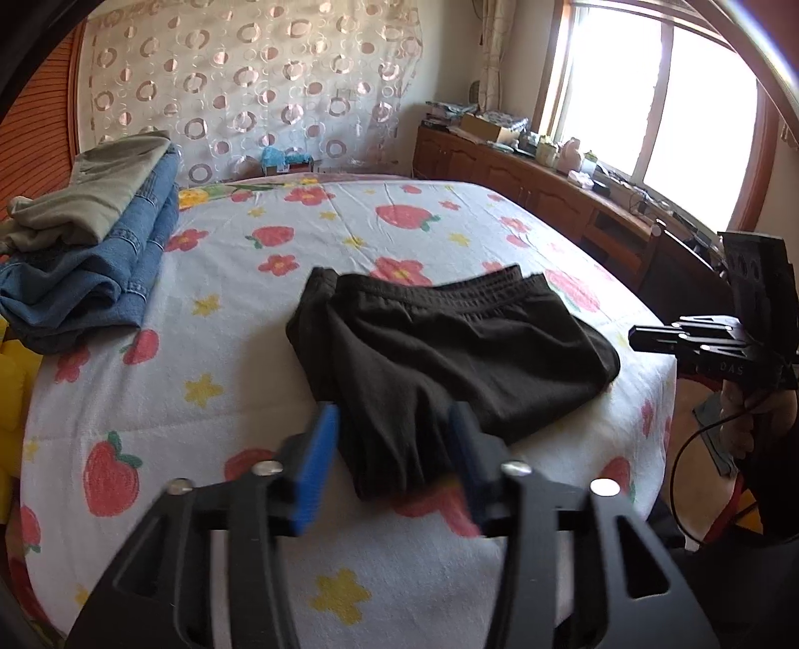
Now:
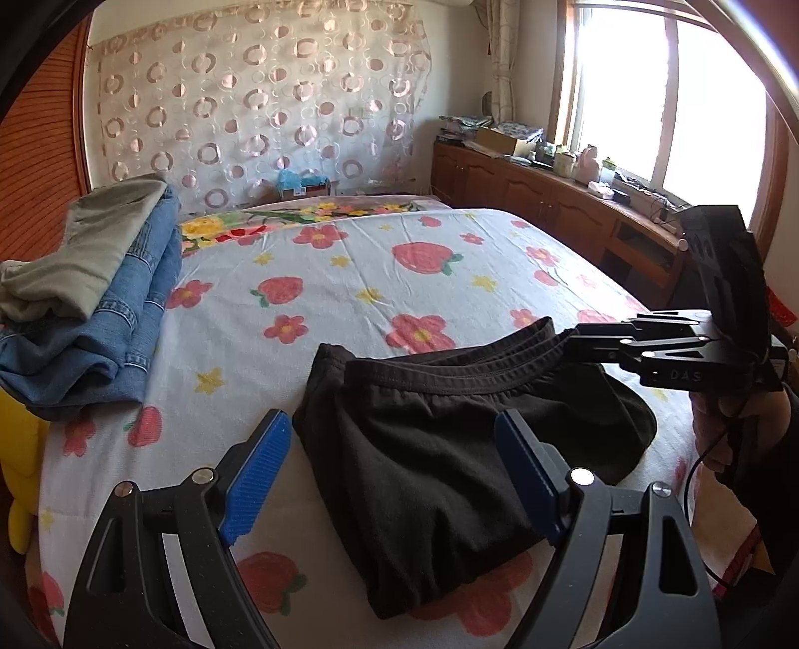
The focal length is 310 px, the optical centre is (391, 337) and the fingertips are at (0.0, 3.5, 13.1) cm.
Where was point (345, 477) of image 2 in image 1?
[335, 369]
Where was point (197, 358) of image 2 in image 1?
[194, 288]
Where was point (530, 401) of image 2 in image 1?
[500, 321]
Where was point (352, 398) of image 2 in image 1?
[342, 303]
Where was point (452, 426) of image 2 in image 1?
[429, 332]
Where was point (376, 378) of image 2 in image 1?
[363, 286]
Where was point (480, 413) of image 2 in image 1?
[454, 323]
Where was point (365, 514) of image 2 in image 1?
[354, 394]
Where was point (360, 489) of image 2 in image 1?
[349, 371]
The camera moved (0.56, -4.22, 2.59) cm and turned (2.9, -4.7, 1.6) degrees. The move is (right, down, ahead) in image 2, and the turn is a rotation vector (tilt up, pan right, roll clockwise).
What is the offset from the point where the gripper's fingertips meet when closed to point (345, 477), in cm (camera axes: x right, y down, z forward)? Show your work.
In image 1: (335, 369)
Lens distortion: too large to triangulate
Depth by eye ~ 13.7 cm
Right of the camera ~ -2.2 cm
Down from the camera ~ 6.7 cm
Offset = (right, down, depth) - fingertips = (-2.2, 6.7, 13.7) - (0.0, 3.5, 13.1) = (-2.2, 3.2, 0.6) cm
Is that point where the fingertips would close? no
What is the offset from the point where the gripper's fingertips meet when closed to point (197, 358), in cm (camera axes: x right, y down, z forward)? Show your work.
In image 1: (194, 288)
Lens distortion: too large to triangulate
Depth by eye ~ 21.2 cm
Right of the camera ~ -15.5 cm
Down from the camera ~ 1.7 cm
Offset = (right, down, depth) - fingertips = (-15.5, 1.7, 21.2) - (0.0, 3.5, 13.1) = (-15.5, -1.8, 8.1) cm
Is that point where the fingertips would close? no
